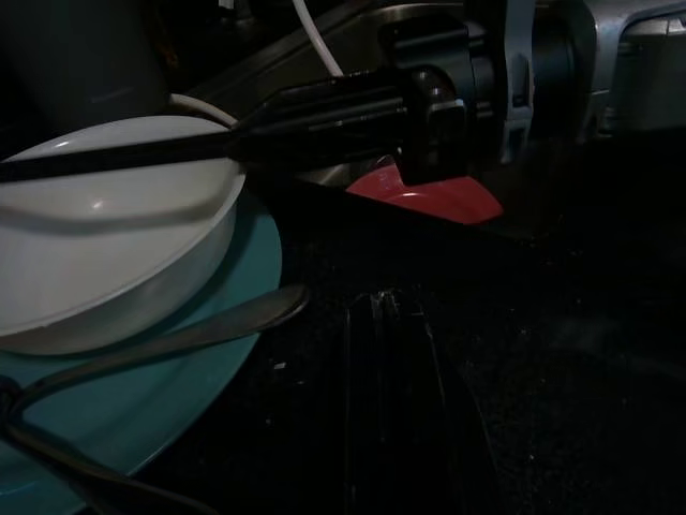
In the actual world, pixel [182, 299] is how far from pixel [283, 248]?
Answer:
5.5 centimeters.
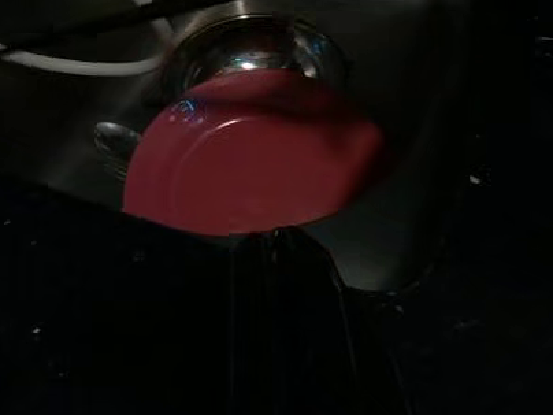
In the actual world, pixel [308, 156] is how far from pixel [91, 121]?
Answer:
23.1 centimeters.
